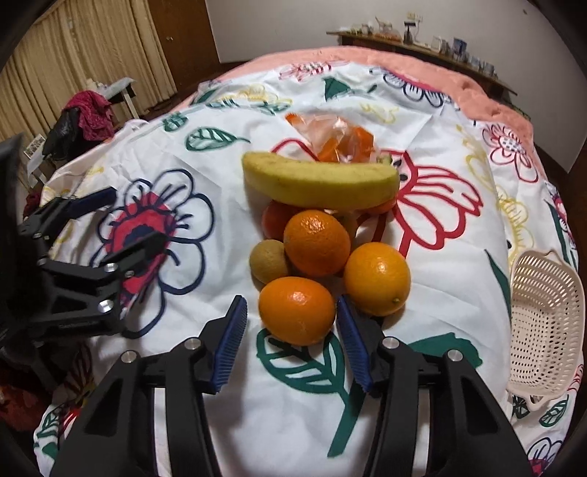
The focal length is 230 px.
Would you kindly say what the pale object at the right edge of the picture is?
It is a woven-looking basket with small holes in it.

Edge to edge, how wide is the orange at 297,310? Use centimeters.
4.2 centimetres.

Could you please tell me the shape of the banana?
Long and slightly curved

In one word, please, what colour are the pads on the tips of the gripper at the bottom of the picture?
Blue

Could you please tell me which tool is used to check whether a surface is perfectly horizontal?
A spirit level

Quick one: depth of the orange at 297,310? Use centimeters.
10.9 centimetres.

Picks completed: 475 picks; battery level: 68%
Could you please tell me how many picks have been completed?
475 picks have been completed.

